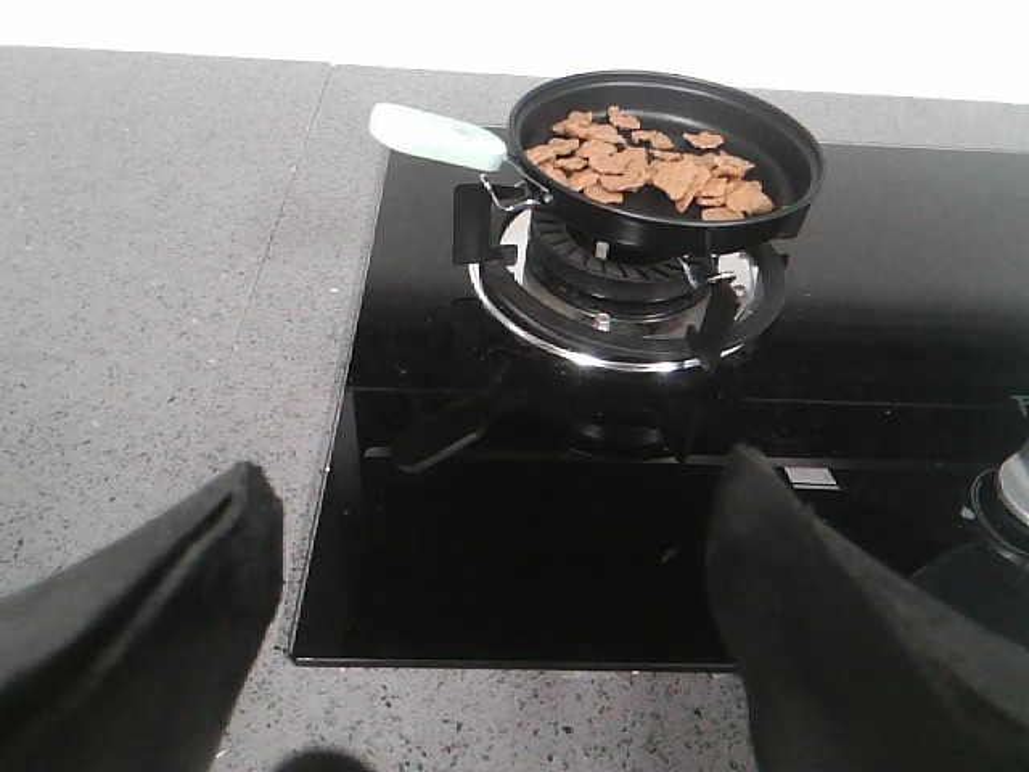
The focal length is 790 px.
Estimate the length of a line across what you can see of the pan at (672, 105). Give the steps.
Real size ≈ 21.9 cm
Edge pixels: (371, 114), (817, 189)
Apparent size = sqrt((817 - 371)^2 + (189 - 114)^2) = 452 px
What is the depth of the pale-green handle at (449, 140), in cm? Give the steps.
Real size ≈ 6.3 cm
Edge pixels: (370, 121), (506, 155)
Apparent size = sqrt((506 - 370)^2 + (155 - 121)^2) = 140 px
Distance = focal length * real size / apparent size = 790 * 6.3 / 140 = 35.5 cm
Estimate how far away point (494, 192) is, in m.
0.411
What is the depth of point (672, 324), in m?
0.420
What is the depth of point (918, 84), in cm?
69.1
